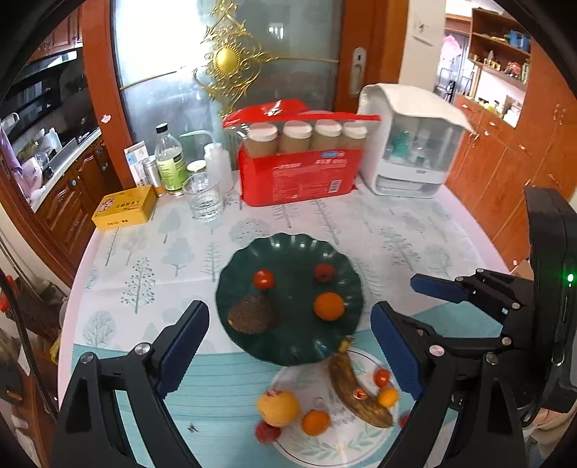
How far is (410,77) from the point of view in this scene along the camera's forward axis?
448mm

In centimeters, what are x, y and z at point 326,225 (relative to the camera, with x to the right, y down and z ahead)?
(8.6, -4.0, 47.8)

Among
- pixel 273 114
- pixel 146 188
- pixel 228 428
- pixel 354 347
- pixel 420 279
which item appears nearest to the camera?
pixel 420 279

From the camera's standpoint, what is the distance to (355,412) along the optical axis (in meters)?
0.226

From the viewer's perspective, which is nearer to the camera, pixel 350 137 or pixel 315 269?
pixel 315 269

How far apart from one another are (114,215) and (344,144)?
57.2 cm

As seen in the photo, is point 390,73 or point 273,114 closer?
point 273,114

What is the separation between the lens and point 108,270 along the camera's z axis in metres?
0.379

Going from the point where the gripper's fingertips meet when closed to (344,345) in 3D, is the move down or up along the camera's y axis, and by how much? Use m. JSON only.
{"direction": "down", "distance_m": 0.105}

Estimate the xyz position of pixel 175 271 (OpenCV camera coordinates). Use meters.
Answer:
(-0.216, 0.053, 0.391)

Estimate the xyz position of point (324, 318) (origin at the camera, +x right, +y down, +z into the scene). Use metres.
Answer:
(0.057, 0.112, 0.318)

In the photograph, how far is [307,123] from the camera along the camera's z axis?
15.15 inches

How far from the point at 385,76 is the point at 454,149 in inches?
11.08

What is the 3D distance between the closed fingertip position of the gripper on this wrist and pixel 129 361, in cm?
9.3

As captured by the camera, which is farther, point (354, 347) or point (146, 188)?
point (146, 188)

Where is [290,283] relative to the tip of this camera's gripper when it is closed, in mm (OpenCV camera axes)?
(7, 32, 247)

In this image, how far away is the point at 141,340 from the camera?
0.296 meters

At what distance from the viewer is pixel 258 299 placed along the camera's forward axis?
0.984ft

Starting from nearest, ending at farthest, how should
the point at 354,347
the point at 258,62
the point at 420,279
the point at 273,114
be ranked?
1. the point at 420,279
2. the point at 354,347
3. the point at 273,114
4. the point at 258,62

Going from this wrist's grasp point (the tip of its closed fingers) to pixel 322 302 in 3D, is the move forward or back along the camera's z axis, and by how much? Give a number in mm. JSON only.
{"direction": "forward", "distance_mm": 193}

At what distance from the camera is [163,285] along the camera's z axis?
0.368 meters

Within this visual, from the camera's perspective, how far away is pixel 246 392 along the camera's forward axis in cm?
26.4

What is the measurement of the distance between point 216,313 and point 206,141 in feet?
1.559

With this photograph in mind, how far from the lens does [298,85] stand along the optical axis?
19.16 inches

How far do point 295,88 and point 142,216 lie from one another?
0.519m

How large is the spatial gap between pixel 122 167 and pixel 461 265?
952 millimetres

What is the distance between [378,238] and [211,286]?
35.7cm
